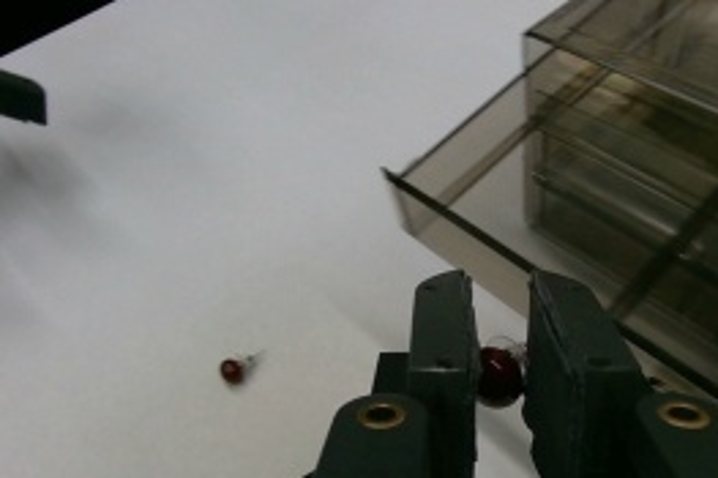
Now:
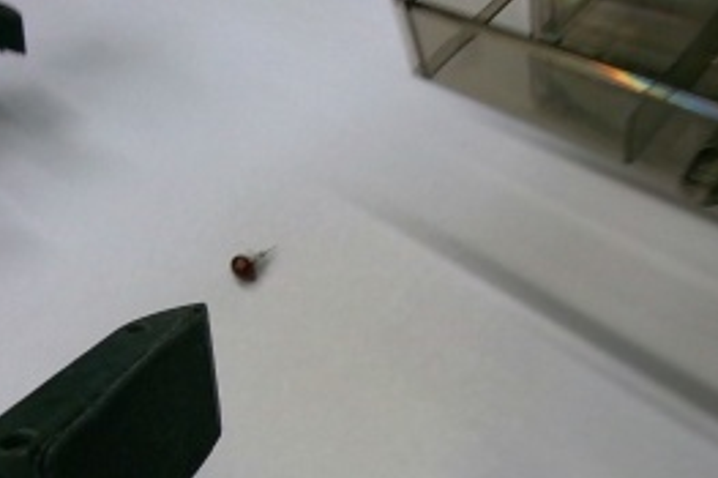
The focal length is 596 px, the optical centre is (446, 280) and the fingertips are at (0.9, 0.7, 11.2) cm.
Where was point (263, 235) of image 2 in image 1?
[254, 335]
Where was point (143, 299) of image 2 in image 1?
[136, 388]
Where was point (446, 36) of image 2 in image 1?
[426, 215]
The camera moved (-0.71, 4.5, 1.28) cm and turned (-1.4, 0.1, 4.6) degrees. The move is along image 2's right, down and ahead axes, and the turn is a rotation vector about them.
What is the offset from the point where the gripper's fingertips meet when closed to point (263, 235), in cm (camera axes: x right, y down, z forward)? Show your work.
In image 1: (254, 335)
Lens distortion: small
Without the rotation = (254, 335) rotated by (1.4, -0.1, -4.6) degrees = (258, 336)
Disparity in y = 336 - 235 = 101 px
Pixels from centre = 336 - 280 = 56 px
Depth = (focal length * move down - pixels from centre * move ahead) / disparity = (596 * 4.5 - 56 * 1.28) / 101 = (2682 - 71.68) / 101 = 2610.32 / 101 = 25.8 cm
Right of the camera = (x - centre x) * depth / focal length = (263 - 446) * 25.8 / 596 = -7.9 cm
Down from the camera = (y - centre y) * depth / focal length = (235 - 280) * 25.8 / 596 = -1.9 cm
Offset = (right, down, depth) - fingertips = (-7.9, -1.9, 25.8) - (0.9, 0.7, 11.2) = (-8.8, -2.6, 14.6) cm
Between the fingers? no
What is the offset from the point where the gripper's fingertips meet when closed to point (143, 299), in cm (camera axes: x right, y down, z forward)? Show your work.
In image 1: (136, 388)
Lens distortion: small
Without the rotation = (136, 388) rotated by (1.4, -0.1, -4.6) degrees = (145, 398)
Disparity in y = 398 - 299 = 99 px
Pixels from centre = 398 - 280 = 118 px
Depth = (focal length * move down - pixels from centre * move ahead) / disparity = (596 * 4.5 - 118 * 1.28) / 99 = (2682 - 151.04) / 99 = 2530.96 / 99 = 25.6 cm
Right of the camera = (x - centre x) * depth / focal length = (143 - 446) * 25.6 / 596 = -13.0 cm
Down from the camera = (y - centre y) * depth / focal length = (299 - 280) * 25.6 / 596 = 0.8 cm
Offset = (right, down, depth) - fingertips = (-13.0, 0.8, 25.6) - (0.9, 0.7, 11.2) = (-13.9, 0.1, 14.4) cm
Between the fingers? no
